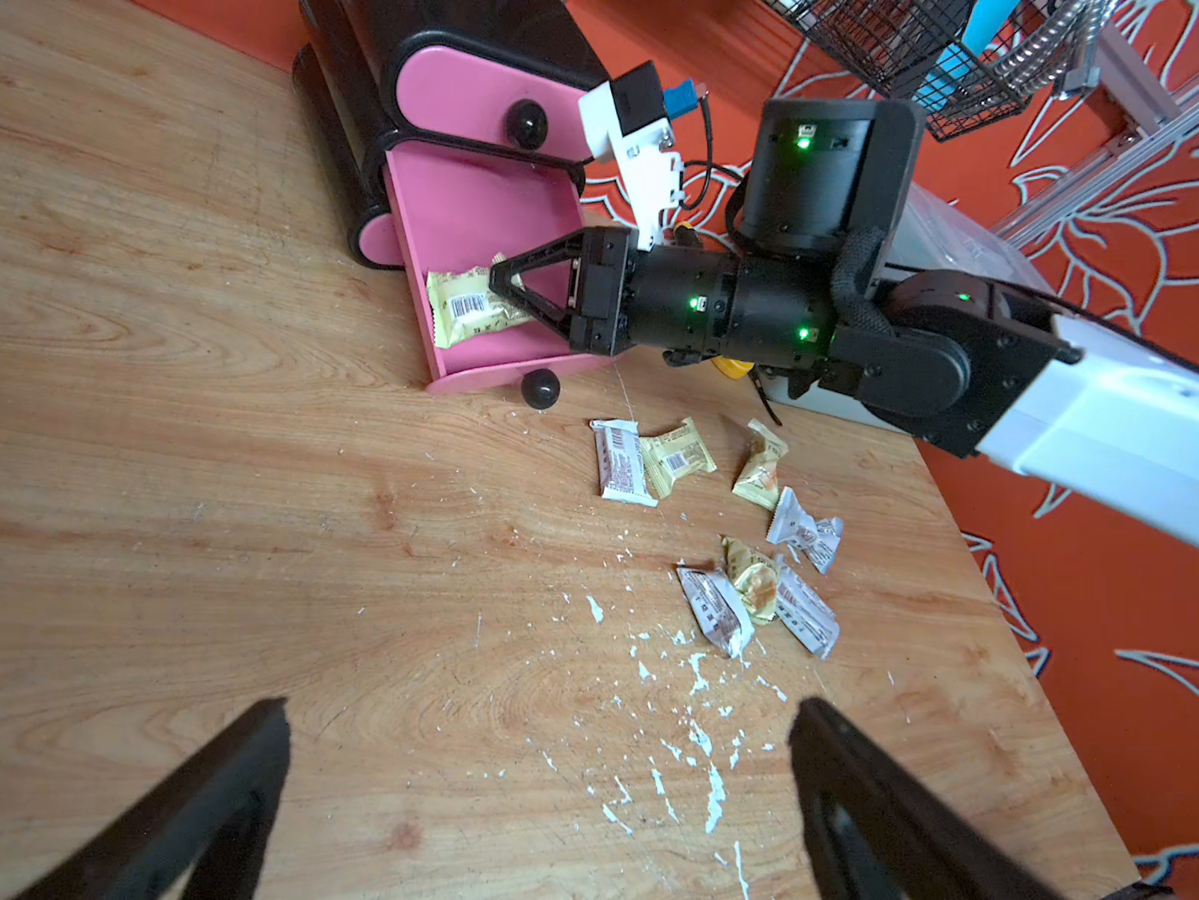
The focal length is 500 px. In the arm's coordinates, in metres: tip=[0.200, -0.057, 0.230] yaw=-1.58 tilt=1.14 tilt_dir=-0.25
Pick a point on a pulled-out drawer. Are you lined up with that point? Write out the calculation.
Pulled-out drawer: pixel (476, 211)
Spot straight below the gripper: (341, 776)
Error right in the picture ≈ 0.016 m
Error up in the picture ≈ 0.349 m
Picture right, in the arm's axes = (cos(yaw), sin(yaw)) = (cos(-1.58), sin(-1.58)) = (-0.009, -1.000)
Picture up, in the arm's axes = (-sin(yaw), cos(yaw)) = (1.000, -0.009)
Move = error right × picture right + error up × picture up = 0.016 × (-0.009, -1.000) + 0.349 × (1.000, -0.009) = (0.349, -0.019) m
Target = tip + move = (0.200, -0.057) + (0.349, -0.019) = (0.549, -0.076) m
Distance to move = √(0.349² + (-0.019)²) = 0.350 m
Lined up (within 0.02 m)? 0.350 ≥ 0.02, so no
